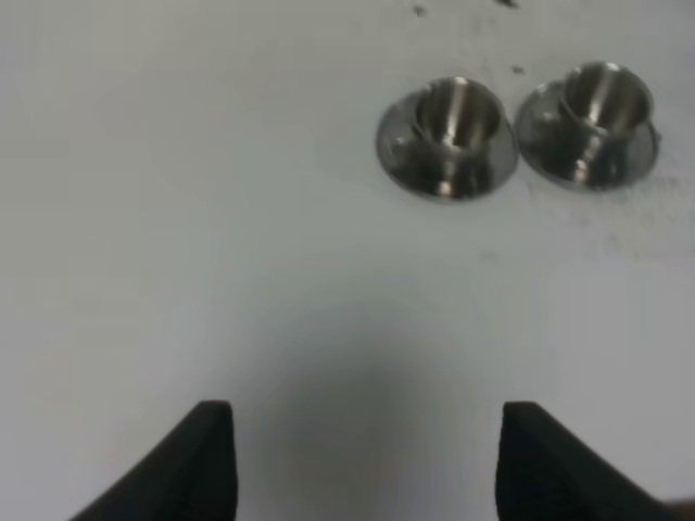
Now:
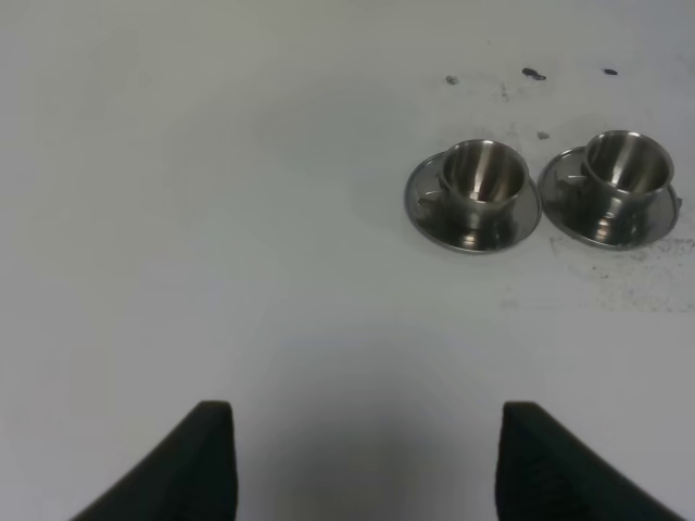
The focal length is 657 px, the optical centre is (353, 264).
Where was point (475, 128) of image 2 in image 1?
[446, 64]
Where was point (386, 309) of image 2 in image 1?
[361, 267]
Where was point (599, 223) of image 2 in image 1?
[578, 164]
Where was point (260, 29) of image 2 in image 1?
out of view
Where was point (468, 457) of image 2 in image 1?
[452, 416]
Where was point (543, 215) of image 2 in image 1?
[520, 158]
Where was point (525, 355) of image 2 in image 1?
[505, 307]
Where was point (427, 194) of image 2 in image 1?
[399, 141]
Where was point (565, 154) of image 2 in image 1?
[540, 89]
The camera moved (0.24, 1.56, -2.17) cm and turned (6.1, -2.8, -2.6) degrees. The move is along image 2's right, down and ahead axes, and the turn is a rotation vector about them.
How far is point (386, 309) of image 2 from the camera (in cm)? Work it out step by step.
In image 1: (361, 267)
Lens distortion: small
With the camera's turn undone = (361, 267) rotated by (-6.1, 2.8, 2.6) degrees = (392, 338)
Shift in y = 338 - 309 = 29 px
Pixels from centre = 338 - 264 = 74 px
Depth = (focal length * move down - pixels from centre * move ahead) / shift = (657 * 1.56 - 74 * (-2.17)) / 29 = (1024.92 - (-160.58)) / 29 = 1185.5 / 29 = 40.9 cm
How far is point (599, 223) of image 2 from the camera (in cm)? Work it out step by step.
In image 1: (578, 164)
Lens distortion: small
With the camera's turn undone = (578, 164) rotated by (-6.1, 2.8, 2.6) degrees = (615, 245)
Shift in y = 245 - 223 = 22 px
Pixels from centre = 245 - 264 = -19 px
Depth = (focal length * move down - pixels from centre * move ahead) / shift = (657 * 1.56 - (-19) * (-2.17)) / 22 = (1024.92 - 41.23) / 22 = 983.69 / 22 = 44.7 cm
